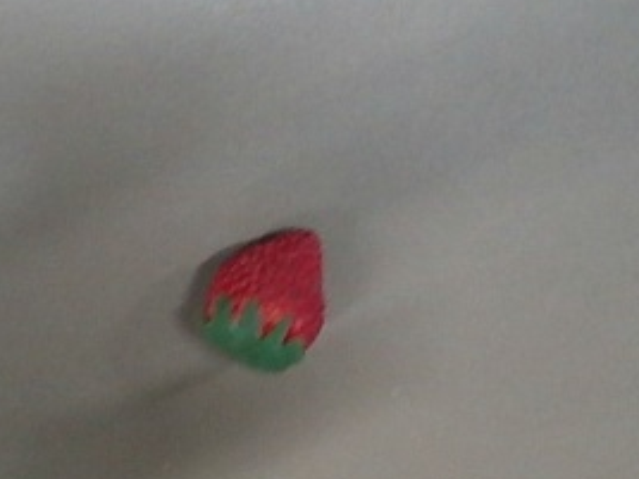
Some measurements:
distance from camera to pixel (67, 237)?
246 millimeters
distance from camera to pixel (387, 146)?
256 millimeters
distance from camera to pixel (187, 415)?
266 millimeters
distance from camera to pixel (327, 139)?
252 millimeters
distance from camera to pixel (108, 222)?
247 millimeters
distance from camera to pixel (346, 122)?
252 millimeters
